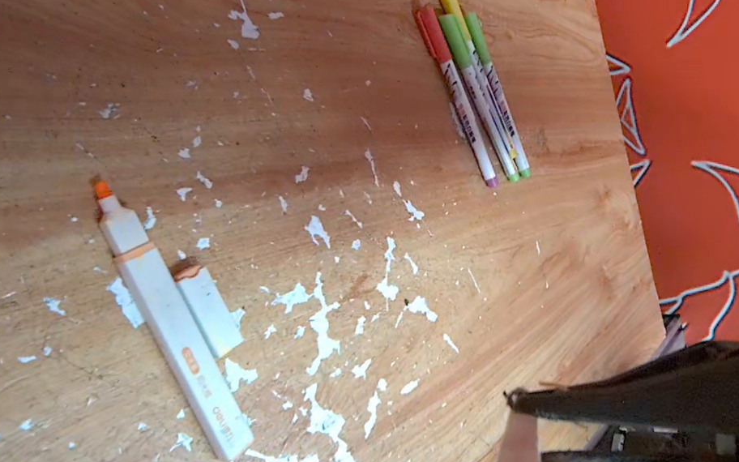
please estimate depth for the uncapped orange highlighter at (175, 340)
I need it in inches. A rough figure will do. 10 in
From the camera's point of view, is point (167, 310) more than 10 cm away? yep
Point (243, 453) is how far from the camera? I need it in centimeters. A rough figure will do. 28 cm
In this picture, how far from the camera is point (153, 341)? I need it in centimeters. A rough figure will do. 26 cm
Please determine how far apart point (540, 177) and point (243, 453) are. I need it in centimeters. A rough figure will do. 34 cm
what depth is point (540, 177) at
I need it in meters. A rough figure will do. 0.50 m
